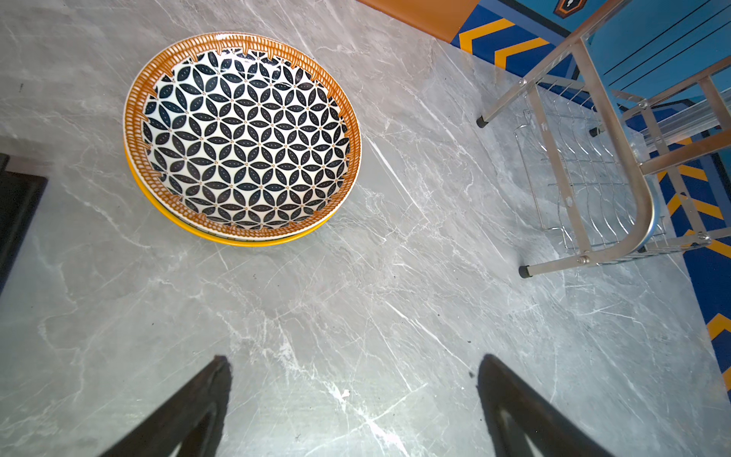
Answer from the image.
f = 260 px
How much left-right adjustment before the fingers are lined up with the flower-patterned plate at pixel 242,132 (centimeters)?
Roughly 12.0 cm to the left.
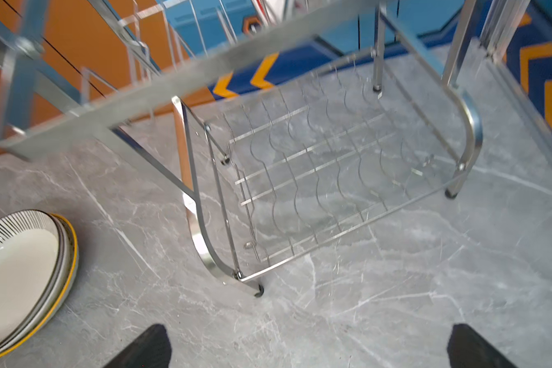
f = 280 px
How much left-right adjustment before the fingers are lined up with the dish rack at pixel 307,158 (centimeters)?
Roughly 1.5 cm to the left.
